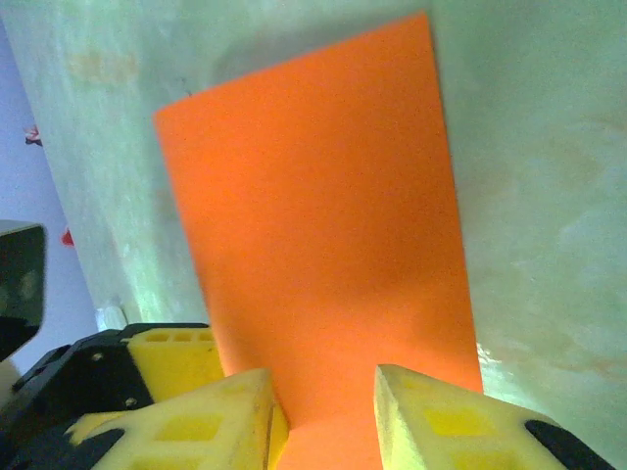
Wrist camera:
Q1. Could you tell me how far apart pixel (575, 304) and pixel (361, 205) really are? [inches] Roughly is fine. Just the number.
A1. 2

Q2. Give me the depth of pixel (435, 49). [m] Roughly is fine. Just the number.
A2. 0.08

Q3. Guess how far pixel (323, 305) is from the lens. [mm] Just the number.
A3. 115

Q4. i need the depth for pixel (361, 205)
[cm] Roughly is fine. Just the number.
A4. 10

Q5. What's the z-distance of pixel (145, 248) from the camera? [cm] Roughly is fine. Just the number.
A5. 29

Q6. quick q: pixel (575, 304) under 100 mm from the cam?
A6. yes

